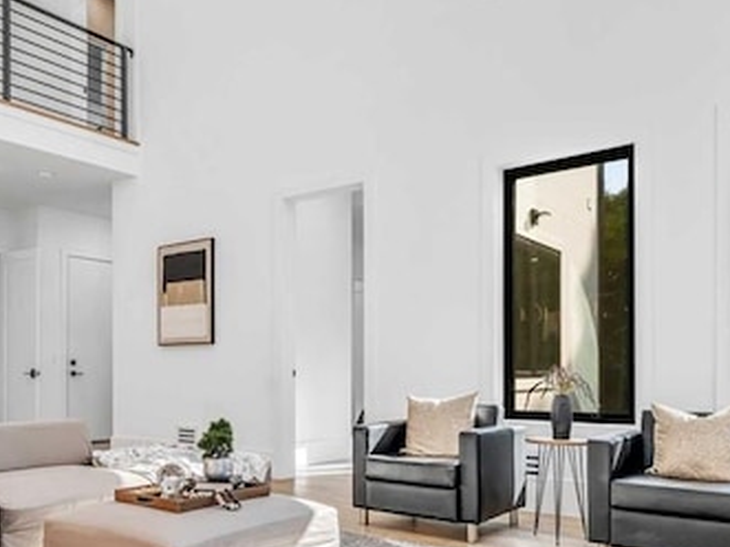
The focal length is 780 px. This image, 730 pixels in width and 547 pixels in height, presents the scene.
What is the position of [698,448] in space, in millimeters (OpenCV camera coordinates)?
(1527, 823, 3853)

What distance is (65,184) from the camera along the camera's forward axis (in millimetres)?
7586

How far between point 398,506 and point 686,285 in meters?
2.02

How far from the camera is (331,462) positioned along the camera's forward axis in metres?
7.26

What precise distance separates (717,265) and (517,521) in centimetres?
180

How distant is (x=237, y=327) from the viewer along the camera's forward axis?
6.56 m

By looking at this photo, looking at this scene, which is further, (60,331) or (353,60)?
(60,331)

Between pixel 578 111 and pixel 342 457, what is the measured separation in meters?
3.91

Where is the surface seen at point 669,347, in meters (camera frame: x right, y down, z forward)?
(1.68, 0.42, 4.65)

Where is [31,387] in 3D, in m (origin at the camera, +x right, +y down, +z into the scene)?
(-3.80, 1.30, 8.45)

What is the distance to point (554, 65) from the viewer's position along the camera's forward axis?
5193 millimetres

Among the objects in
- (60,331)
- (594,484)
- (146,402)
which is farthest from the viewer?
(60,331)

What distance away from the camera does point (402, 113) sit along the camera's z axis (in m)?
5.76

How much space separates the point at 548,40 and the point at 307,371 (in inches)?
135

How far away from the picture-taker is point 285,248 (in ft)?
20.9

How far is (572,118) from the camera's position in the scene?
511 cm

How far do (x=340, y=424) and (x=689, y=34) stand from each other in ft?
14.3

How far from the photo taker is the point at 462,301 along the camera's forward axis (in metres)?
5.35

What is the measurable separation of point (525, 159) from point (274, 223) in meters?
2.12

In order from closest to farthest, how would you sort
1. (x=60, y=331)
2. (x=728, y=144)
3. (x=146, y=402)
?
1. (x=728, y=144)
2. (x=146, y=402)
3. (x=60, y=331)

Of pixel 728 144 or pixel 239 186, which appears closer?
pixel 728 144

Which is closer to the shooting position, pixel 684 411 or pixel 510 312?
pixel 684 411

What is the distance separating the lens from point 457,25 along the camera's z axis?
5.58 metres
